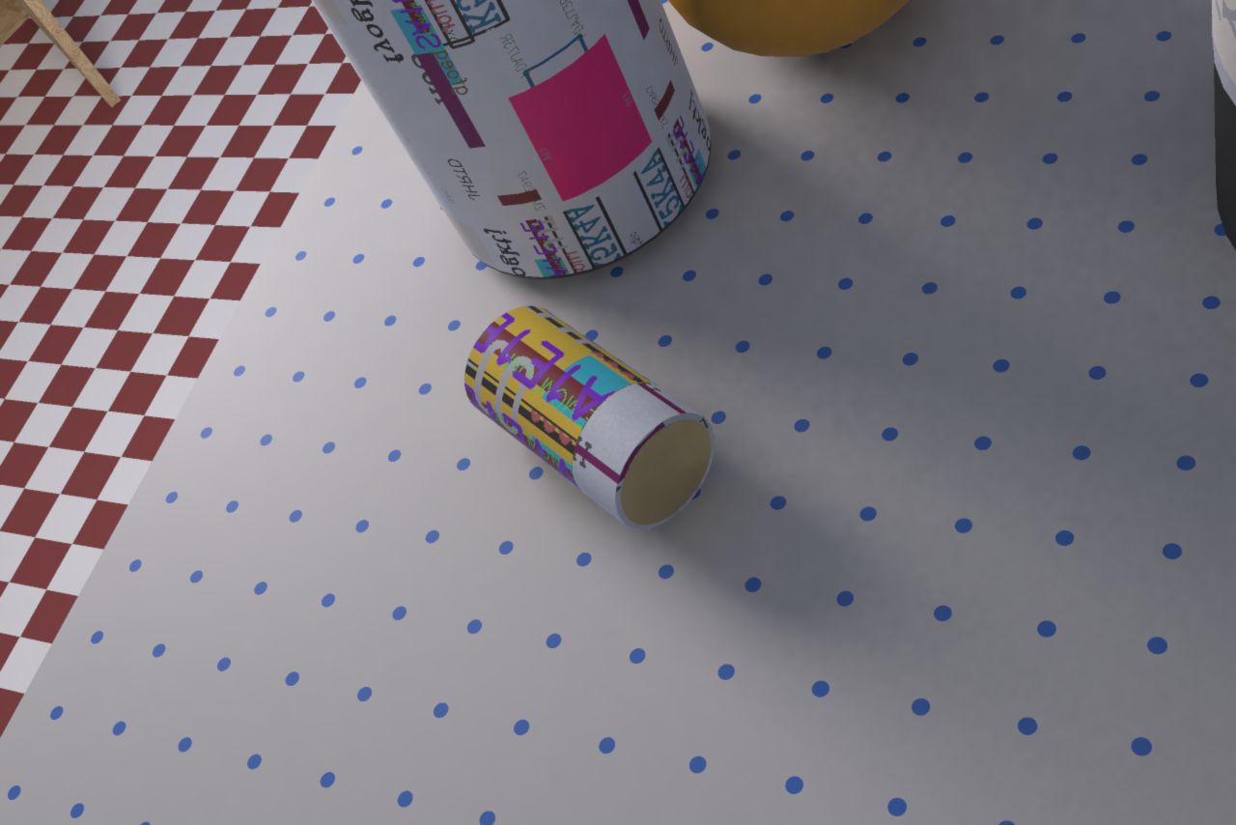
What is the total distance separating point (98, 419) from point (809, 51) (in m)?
1.194

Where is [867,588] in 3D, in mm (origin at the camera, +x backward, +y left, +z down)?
(-272, -46, 33)

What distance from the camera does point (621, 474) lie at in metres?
0.276

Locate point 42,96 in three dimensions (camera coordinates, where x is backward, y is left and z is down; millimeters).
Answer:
(-1766, 693, -380)

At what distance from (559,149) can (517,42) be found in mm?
29

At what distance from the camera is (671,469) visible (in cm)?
28.6

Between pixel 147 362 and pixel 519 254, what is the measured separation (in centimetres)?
117.4

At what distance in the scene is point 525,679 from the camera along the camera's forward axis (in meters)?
0.285

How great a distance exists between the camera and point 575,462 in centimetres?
28.6

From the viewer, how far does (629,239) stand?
331 mm

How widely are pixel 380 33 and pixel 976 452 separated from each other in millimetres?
140

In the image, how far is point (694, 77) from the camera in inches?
14.49

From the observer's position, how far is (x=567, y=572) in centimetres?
29.6

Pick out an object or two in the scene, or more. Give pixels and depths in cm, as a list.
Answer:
- battery (590,416): 28.3 cm

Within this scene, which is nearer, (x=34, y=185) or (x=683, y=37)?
(x=683, y=37)

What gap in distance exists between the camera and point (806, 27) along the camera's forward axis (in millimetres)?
327

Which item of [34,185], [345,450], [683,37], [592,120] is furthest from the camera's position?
[34,185]

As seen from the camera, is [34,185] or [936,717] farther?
[34,185]
